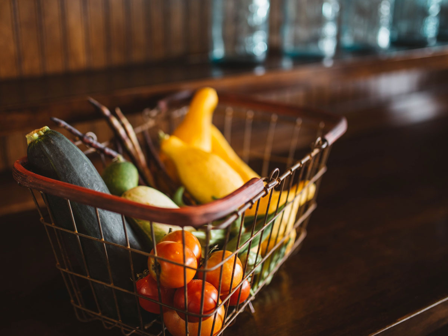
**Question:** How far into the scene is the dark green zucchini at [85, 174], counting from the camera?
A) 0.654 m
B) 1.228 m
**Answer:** A

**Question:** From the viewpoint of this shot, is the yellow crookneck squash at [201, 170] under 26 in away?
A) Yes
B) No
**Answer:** B

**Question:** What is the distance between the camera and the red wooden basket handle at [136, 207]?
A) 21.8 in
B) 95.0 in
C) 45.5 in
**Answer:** A

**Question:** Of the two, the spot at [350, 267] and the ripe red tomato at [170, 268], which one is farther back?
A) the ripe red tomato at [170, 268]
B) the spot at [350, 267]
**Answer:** B

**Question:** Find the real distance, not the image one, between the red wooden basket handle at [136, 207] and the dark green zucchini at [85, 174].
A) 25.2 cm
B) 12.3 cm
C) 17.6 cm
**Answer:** B

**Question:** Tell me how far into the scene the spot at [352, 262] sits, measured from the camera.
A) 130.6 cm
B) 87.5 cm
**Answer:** B

